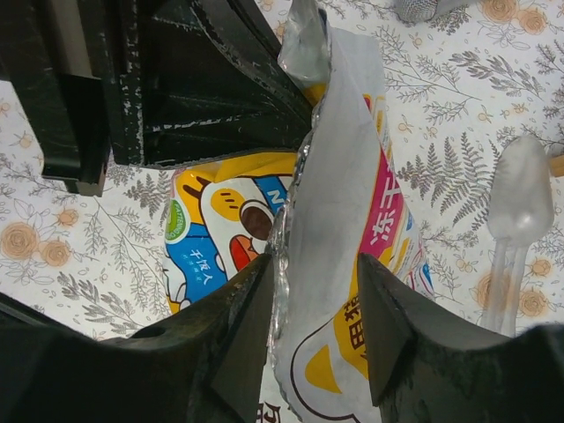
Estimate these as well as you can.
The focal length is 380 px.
Relative to the end effector, the translucent scoop at (520, 213) falls on the right.
Looking down the gripper's axis, the fingertips are behind the translucent scoop at (520, 213) by 164 mm.
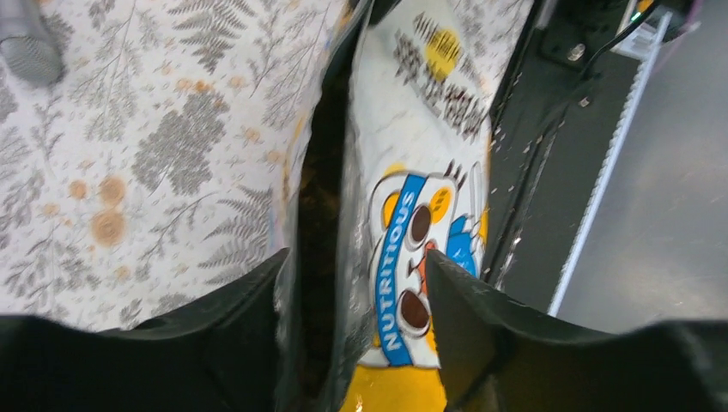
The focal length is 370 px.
Relative to the end effector, the pet food bag at (418, 130) falls on the right.
Looking down the gripper's axis, the fingertips are behind the silver microphone at (28, 51) by 283 mm.
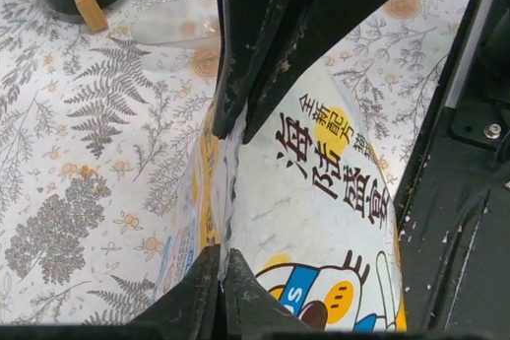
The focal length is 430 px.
Relative to the end effector, the pet food bag at (310, 209) falls on the right.
Looking down the gripper's axis, the fingertips are behind the pet food bag at (310, 209) by 34 mm.
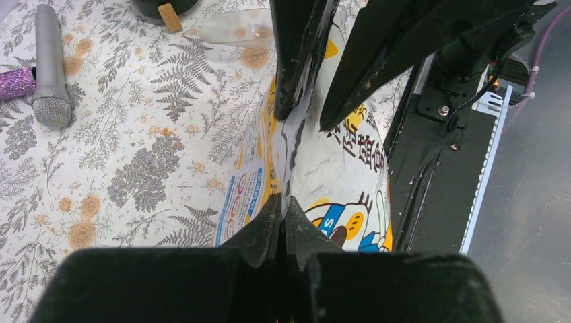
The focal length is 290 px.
Relative to the end effector, the small wooden block at (171, 21) falls on the left.
Looking down the gripper's axis, the fingertips are behind the small wooden block at (171, 21) by 393 mm.
